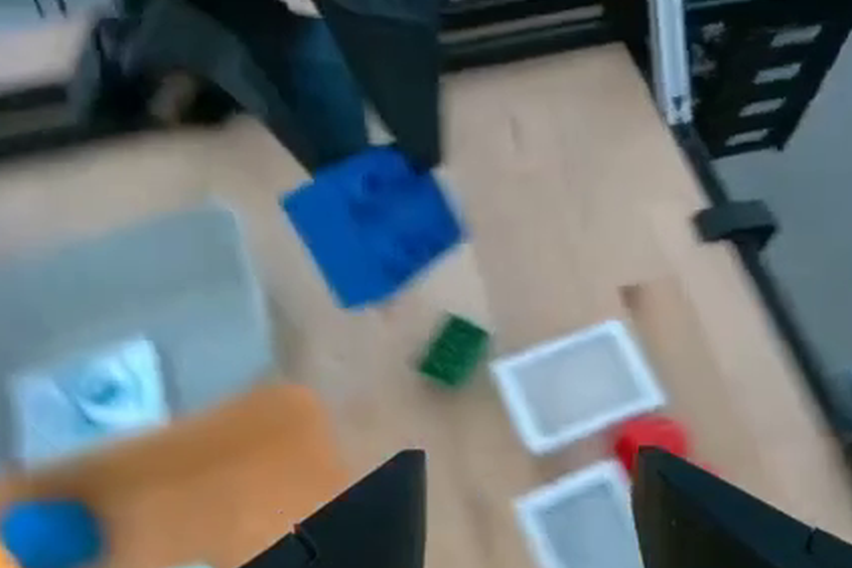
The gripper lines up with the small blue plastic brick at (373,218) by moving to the left.
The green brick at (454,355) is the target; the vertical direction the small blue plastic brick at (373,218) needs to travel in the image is down.
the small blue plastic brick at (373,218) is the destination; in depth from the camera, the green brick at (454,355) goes closer
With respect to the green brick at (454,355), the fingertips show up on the right side of the frame.
